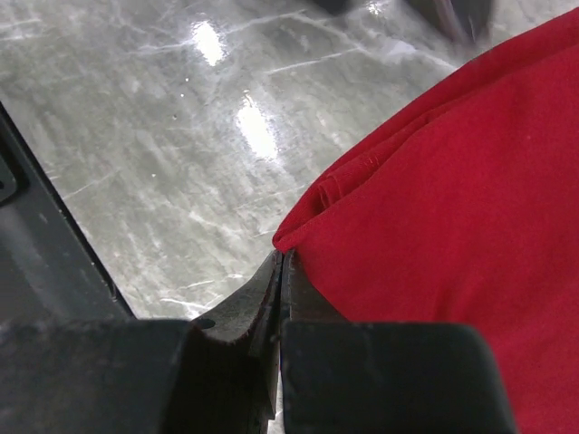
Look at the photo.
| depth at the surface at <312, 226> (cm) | 14.6 |
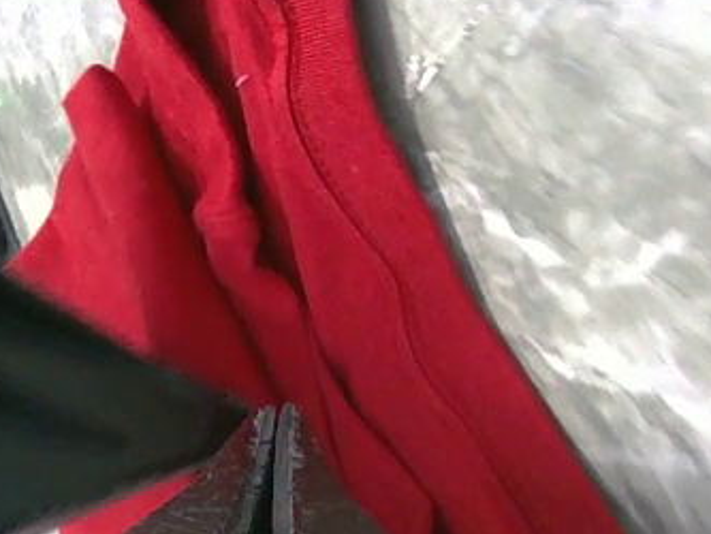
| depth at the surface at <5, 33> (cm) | 38.3 |
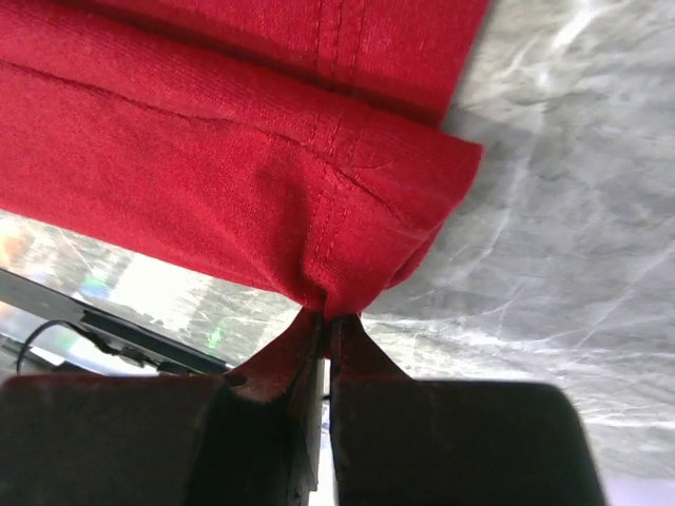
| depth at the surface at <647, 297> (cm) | 9.6 |
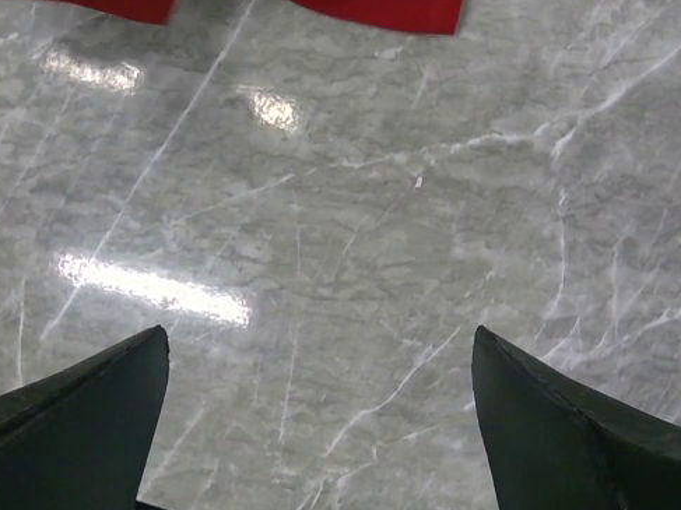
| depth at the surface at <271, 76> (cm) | 36.5 |
